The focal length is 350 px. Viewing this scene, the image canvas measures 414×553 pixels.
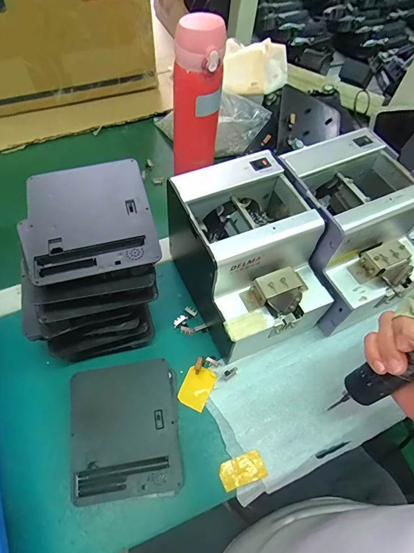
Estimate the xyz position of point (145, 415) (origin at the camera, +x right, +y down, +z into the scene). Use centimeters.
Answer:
(-6.6, 14.9, 36.1)

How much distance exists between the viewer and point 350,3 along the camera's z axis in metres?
0.816

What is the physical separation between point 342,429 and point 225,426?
5.11 inches

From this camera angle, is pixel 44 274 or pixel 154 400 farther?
pixel 154 400

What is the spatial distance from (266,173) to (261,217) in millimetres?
65

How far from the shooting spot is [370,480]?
1.614ft

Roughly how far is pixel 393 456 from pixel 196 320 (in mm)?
554

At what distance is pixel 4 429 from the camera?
355mm

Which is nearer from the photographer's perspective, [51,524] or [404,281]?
[51,524]

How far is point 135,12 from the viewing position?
588 millimetres

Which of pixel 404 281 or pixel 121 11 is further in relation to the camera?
pixel 121 11

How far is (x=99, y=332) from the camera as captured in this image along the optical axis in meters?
0.366

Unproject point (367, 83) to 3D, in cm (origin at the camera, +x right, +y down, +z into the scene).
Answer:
(31.0, -37.3, 72.3)

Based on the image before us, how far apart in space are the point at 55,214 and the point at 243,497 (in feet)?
1.115

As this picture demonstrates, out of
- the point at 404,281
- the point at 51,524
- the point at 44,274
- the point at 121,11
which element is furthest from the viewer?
the point at 121,11

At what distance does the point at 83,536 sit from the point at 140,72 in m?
0.717

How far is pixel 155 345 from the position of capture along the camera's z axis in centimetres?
42.3

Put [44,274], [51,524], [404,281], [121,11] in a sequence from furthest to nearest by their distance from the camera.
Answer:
[121,11] → [404,281] → [51,524] → [44,274]

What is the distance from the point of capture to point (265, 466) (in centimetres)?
36.3

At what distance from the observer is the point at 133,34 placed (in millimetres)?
611

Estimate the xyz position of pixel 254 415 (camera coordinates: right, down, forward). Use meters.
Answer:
(0.054, 0.159, 0.390)

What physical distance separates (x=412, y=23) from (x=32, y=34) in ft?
2.632

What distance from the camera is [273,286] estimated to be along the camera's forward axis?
0.362 metres
